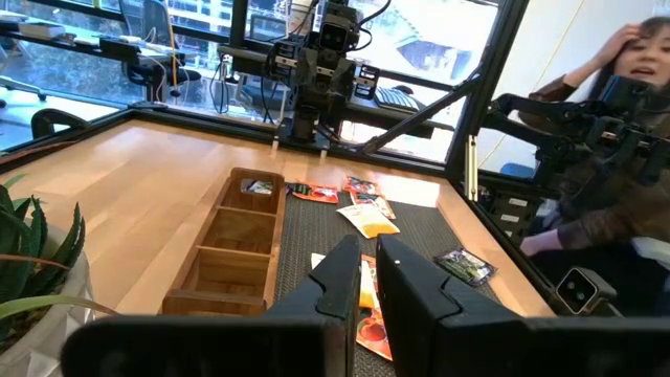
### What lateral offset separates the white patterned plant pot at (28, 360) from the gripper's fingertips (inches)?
left: 4.6 in

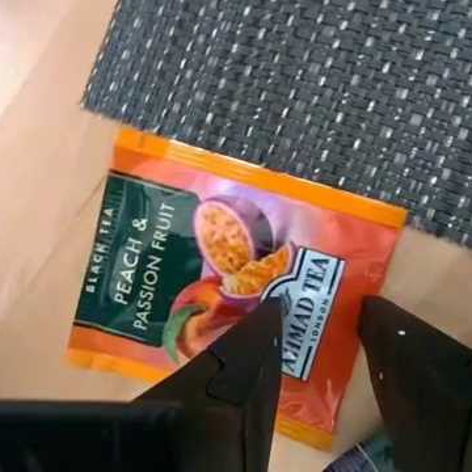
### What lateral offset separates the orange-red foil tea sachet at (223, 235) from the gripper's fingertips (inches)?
left: 0.9 in

